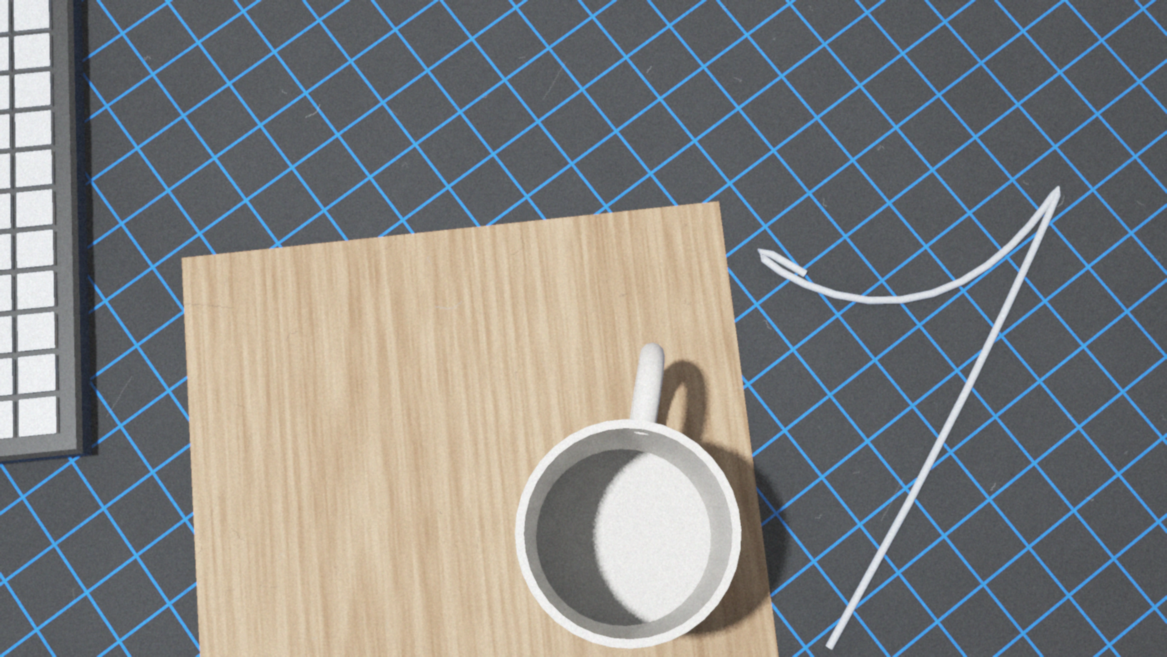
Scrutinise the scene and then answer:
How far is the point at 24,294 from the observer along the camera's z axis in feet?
1.795

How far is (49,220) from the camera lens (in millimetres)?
553

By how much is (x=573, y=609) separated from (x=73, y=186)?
0.973ft

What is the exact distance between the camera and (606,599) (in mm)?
531

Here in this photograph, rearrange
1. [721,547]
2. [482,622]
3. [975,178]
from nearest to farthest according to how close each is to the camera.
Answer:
[721,547] → [482,622] → [975,178]

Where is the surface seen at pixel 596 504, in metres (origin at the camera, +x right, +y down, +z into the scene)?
(0.006, 0.078, 0.539)

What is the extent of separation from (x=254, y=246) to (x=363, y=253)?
5.1cm

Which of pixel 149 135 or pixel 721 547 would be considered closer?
pixel 721 547

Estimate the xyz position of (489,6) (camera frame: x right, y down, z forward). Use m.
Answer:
(-0.045, -0.155, 0.588)

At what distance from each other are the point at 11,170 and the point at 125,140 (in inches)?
2.03

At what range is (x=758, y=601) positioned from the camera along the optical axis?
0.534 m

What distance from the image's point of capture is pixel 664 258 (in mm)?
563

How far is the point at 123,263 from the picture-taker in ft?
1.859

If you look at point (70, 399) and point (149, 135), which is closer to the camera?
point (70, 399)

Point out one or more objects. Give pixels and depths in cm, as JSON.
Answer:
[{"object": "mug", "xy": [628, 526], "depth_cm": 53.7}]

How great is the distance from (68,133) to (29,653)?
0.765 ft

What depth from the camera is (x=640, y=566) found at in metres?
0.533

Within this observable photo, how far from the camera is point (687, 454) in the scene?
47.4 cm
